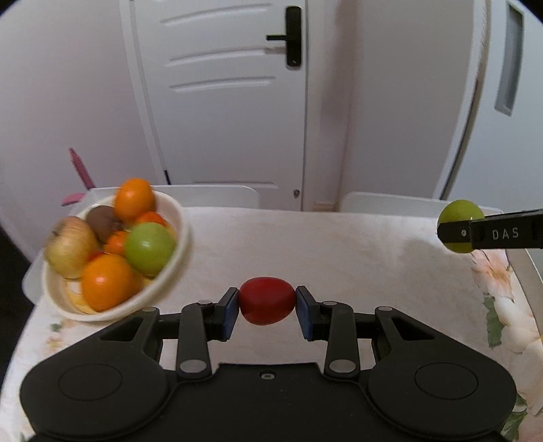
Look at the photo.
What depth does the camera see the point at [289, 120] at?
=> 42.3in
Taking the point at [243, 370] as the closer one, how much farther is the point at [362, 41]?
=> 23.5in
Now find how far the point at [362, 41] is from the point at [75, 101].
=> 41.9in
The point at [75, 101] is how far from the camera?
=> 24.8in
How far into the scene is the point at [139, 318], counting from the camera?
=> 3.4in
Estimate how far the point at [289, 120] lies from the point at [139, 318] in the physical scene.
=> 45.0in
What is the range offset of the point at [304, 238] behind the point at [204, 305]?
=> 7.4in
